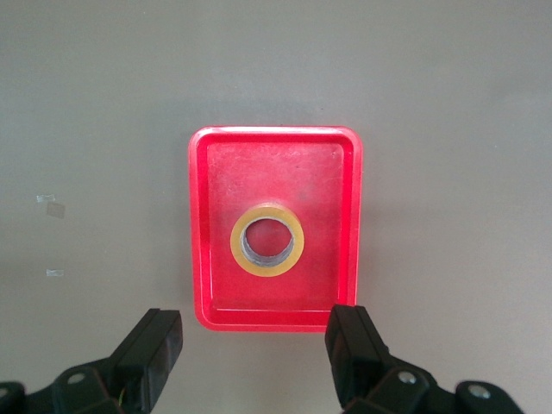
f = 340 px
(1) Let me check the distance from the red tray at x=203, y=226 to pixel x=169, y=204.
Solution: 0.070m
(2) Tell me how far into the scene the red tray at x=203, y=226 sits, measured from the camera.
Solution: 0.538m
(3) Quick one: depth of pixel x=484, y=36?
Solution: 0.496m
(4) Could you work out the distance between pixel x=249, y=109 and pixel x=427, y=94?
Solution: 0.276m
